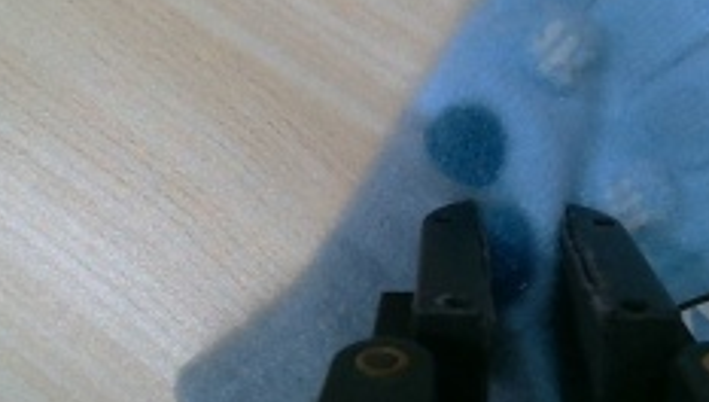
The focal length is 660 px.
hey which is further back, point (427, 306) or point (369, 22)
point (369, 22)
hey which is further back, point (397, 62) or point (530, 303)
point (397, 62)
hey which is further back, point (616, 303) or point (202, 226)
point (202, 226)
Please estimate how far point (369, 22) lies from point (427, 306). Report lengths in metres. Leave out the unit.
0.062
